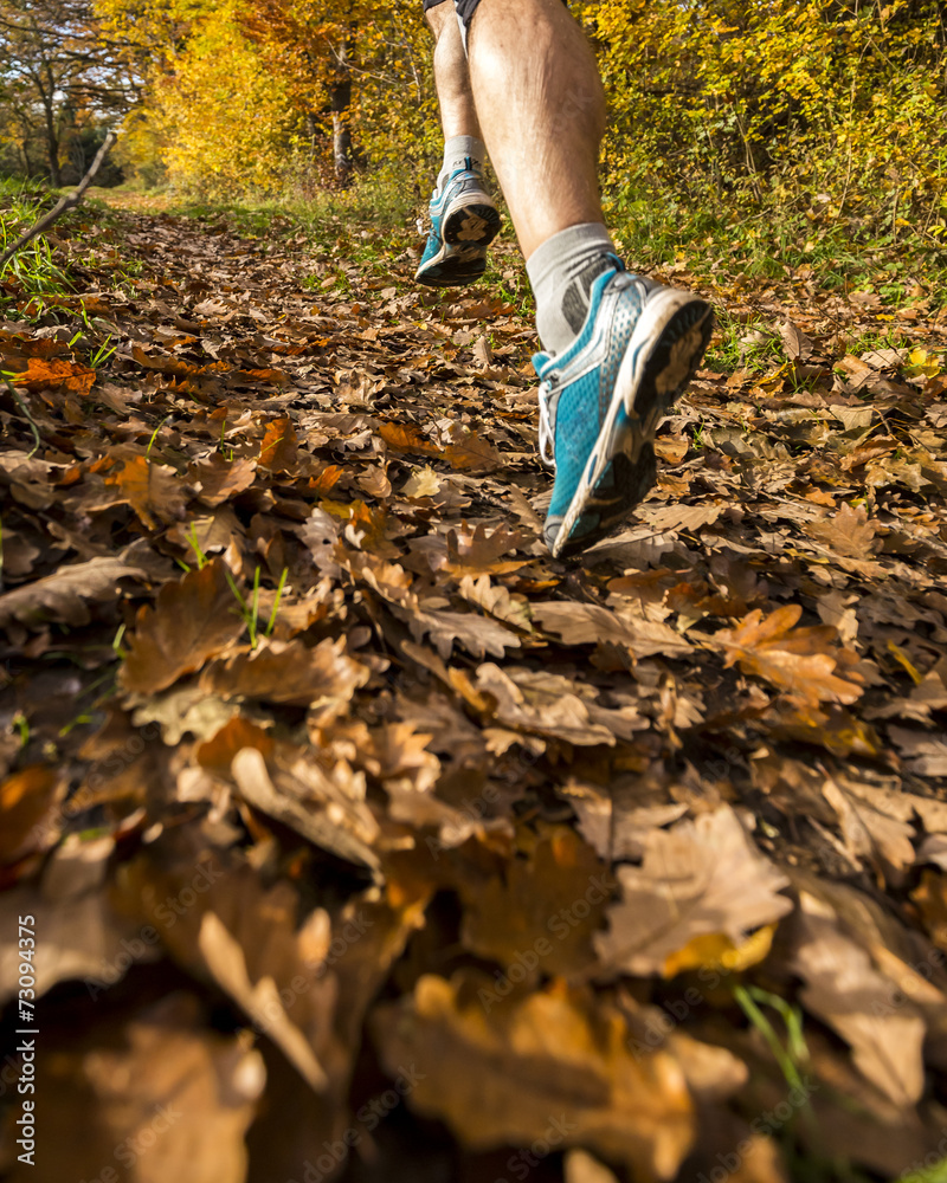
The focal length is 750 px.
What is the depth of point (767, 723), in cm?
62.6
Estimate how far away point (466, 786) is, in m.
0.508
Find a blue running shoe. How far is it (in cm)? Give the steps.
Pixel: (613, 401)
Endpoints: (559, 555), (656, 283)
Span in pixels = √((656 − 559)² + (555 − 283)²) = 289 px
True span ≈ 27.1 cm
Depth = focal length × true span / span in pixels = 750 × 27.1 / 289 = 70.3 cm
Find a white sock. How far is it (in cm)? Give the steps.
Pixel: (567, 280)
Endpoints: (545, 349), (586, 222)
Span in pixels = √((586 − 545)² + (349 − 222)²) = 133 px
True span ≈ 13.3 cm
Depth = focal length × true span / span in pixels = 750 × 13.3 / 133 = 75.0 cm
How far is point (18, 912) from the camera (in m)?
0.392
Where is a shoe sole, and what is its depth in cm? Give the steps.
Pixel: (637, 414)
Endpoints: (564, 556), (689, 296)
Span in pixels = √((689 − 564)² + (556 − 296)²) = 288 px
True span ≈ 26.6 cm
Depth = focal length × true span / span in pixels = 750 × 26.6 / 288 = 69.3 cm
